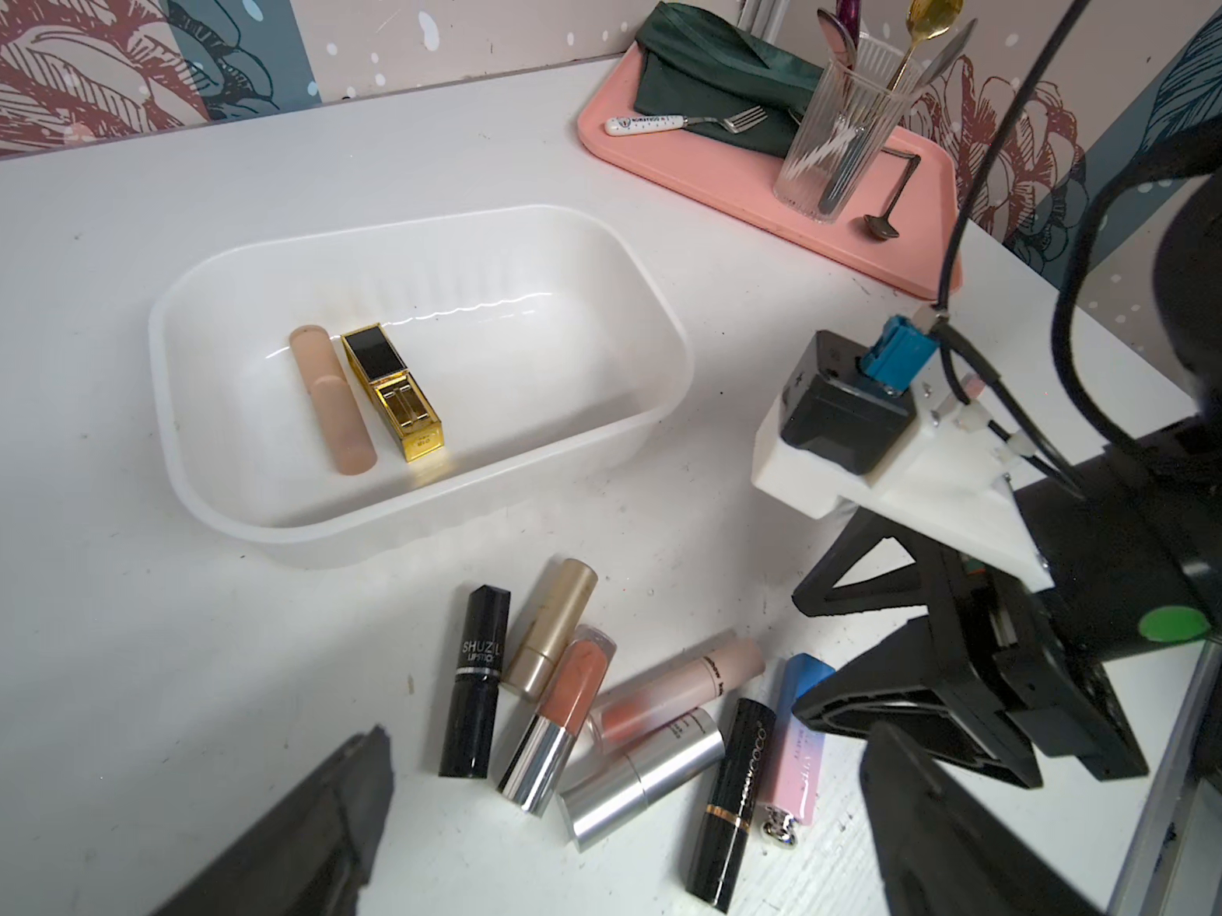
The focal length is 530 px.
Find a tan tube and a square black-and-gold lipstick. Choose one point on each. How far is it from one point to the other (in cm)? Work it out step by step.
Tan tube: at (338, 416), depth ≈ 27.9 cm
Square black-and-gold lipstick: at (390, 386), depth ≈ 28.8 cm
Offset in the image plane ≈ 2.8 cm
Depth offset = 28.8 - 27.9 = 0.9 cm
Distance = √(offset in the image plane² + depth offset²) = √(2.8² + 0.9²) = 2.9 cm
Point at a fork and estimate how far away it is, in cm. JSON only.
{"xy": [624, 124], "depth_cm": 49.3}
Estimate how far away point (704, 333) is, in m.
0.40
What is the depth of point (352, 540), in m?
0.23
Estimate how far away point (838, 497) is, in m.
0.16
